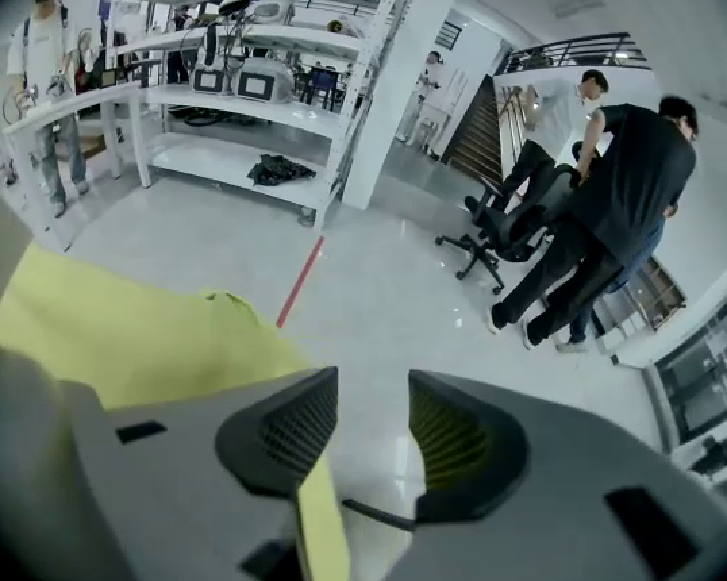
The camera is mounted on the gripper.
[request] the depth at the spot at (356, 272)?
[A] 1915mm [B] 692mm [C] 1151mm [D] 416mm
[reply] C
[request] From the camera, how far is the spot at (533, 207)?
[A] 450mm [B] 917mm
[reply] B
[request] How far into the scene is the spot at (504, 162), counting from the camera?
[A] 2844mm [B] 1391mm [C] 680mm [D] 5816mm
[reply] A
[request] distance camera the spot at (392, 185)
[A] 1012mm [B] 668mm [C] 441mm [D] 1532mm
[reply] D
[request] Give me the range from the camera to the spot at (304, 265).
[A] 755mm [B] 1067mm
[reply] B
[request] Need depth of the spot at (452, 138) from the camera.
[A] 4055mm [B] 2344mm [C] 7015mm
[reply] B
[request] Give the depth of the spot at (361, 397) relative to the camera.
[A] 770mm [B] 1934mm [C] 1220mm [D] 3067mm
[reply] A
